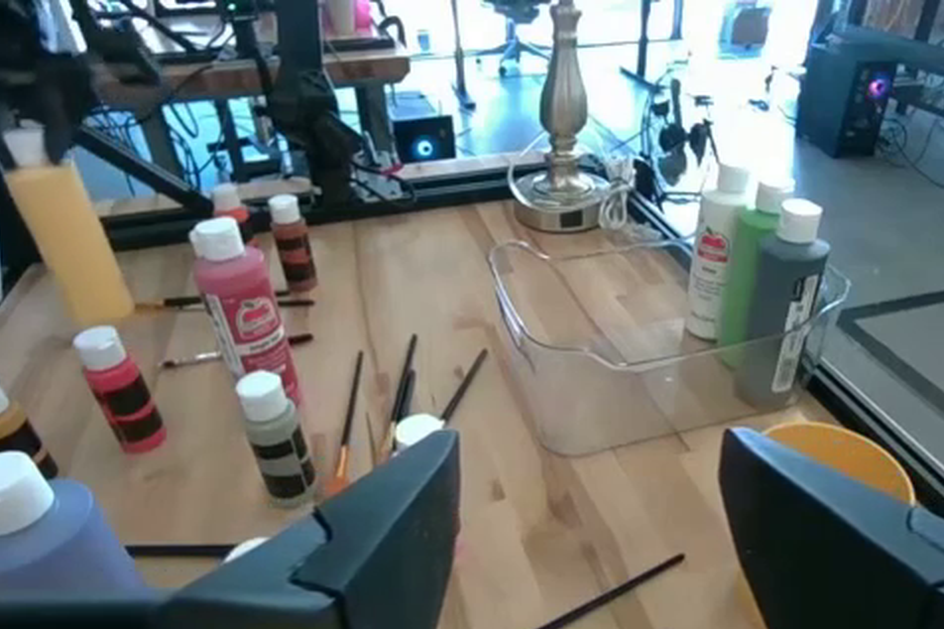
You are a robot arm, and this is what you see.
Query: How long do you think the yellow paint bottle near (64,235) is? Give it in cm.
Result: 17.3 centimeters
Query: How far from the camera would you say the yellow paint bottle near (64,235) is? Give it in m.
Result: 0.535 meters
